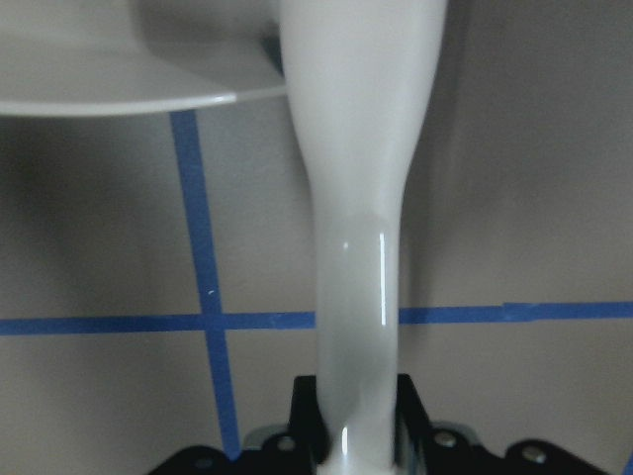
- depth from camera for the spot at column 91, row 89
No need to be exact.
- 158 millimeters, roughly.
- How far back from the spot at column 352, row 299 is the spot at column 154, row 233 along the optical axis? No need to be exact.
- The gap is 73 millimeters.
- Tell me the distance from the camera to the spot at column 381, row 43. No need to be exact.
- About 105 millimeters.
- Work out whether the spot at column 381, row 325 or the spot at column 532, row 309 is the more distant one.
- The more distant is the spot at column 532, row 309.
